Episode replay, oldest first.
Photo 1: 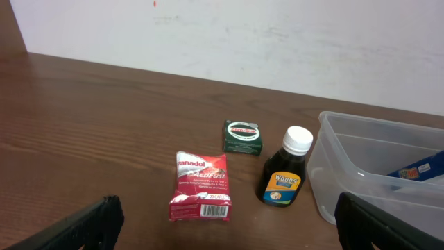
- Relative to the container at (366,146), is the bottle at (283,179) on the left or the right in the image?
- Left.
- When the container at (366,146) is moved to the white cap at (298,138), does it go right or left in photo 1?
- Left.
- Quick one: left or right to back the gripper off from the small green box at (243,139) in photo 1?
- Left.
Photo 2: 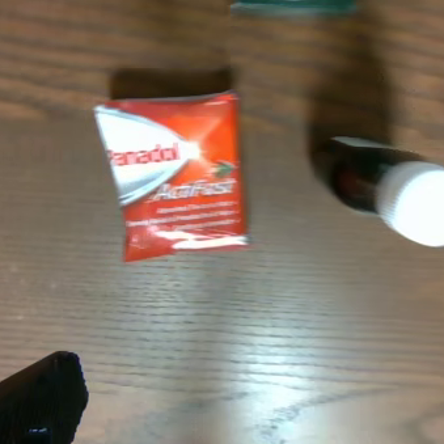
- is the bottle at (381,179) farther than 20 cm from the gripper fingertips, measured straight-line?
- No.
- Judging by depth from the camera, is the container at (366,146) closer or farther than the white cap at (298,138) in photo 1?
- Farther.
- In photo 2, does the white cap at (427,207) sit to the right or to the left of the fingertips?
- Right.
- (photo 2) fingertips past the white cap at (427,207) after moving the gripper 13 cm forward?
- Yes.
